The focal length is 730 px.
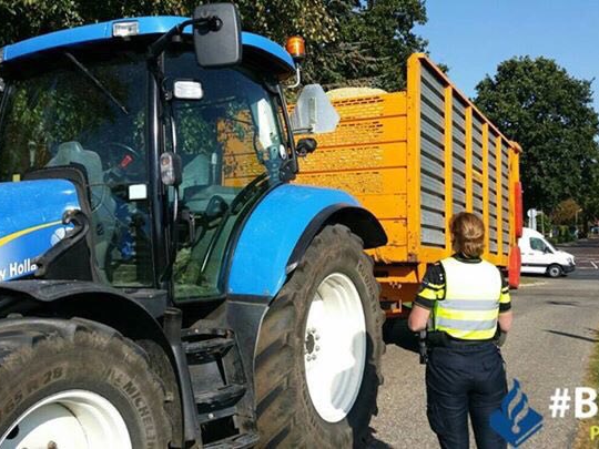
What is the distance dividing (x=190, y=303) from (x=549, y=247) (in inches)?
1006

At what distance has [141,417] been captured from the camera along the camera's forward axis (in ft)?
9.60

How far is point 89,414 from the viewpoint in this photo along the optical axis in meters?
2.83

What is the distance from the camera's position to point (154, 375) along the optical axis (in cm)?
305

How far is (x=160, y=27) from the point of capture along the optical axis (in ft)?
11.7

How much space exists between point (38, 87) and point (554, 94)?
39543mm

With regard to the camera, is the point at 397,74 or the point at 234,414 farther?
the point at 397,74

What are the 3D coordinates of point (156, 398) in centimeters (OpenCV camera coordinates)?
(-59, 72, 301)

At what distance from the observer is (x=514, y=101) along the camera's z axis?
132 feet

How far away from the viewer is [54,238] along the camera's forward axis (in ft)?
11.0

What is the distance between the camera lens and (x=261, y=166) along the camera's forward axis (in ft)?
14.5

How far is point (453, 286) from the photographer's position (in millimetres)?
3669

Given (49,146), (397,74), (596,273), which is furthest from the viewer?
(596,273)

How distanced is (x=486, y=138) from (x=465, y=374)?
5933mm

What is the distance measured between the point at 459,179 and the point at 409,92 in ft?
5.58

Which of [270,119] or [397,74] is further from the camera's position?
[397,74]

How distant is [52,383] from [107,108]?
152 cm

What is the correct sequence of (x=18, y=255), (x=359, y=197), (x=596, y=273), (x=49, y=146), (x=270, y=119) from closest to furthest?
1. (x=18, y=255)
2. (x=49, y=146)
3. (x=270, y=119)
4. (x=359, y=197)
5. (x=596, y=273)

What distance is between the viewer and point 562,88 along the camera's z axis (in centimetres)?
4043

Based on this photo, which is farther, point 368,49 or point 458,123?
point 368,49

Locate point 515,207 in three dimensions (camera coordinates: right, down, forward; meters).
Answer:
(3.24, -0.25, 10.88)

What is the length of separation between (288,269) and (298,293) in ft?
0.46

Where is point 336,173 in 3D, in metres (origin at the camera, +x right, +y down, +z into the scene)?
(0.35, -0.48, 6.89)
